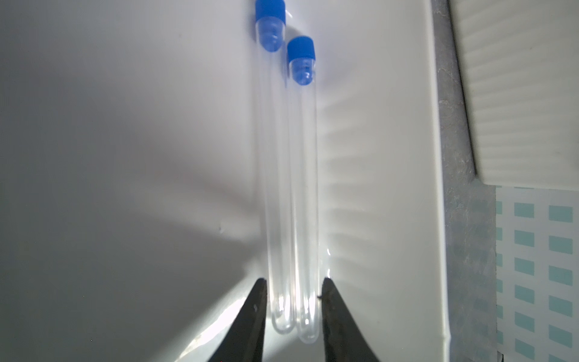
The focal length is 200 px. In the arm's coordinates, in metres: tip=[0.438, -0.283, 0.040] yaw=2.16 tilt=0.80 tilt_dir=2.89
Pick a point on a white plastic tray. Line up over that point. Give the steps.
White plastic tray: pixel (391, 156)
Going straight down, the gripper lands at: (269, 274)
Gap right in the image ≈ 0.044 m
Gap up in the image ≈ 0.059 m
Image right, in the arm's axes = (cos(yaw), sin(yaw)) = (cos(2.16), sin(2.16)) = (-0.556, 0.831)
Image up, in the arm's axes = (-sin(yaw), cos(yaw)) = (-0.831, -0.556)
Move = gap right × image right + gap up × image up = 0.044 × (-0.556, 0.831) + 0.059 × (-0.831, -0.556) = (-0.073, 0.004) m
New position = tip + move = (0.438, -0.283) + (-0.073, 0.004) = (0.365, -0.279) m
Length of the move = √((-0.073)² + 0.004²) = 0.073 m
Lined up to begin with (within 0.02 m)? 0.073 ≥ 0.02, so no
